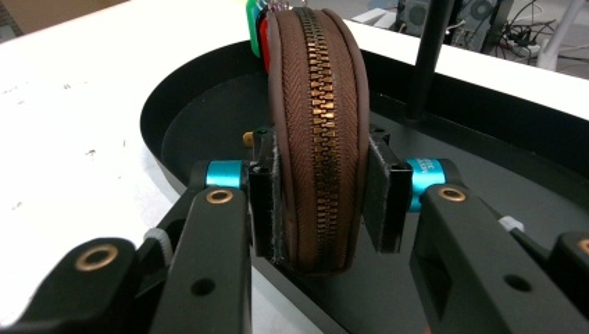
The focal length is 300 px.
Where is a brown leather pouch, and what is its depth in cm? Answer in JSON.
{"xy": [317, 71], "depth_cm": 9.2}
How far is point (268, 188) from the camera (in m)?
0.084
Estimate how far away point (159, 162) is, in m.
0.154
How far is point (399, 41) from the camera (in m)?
0.315
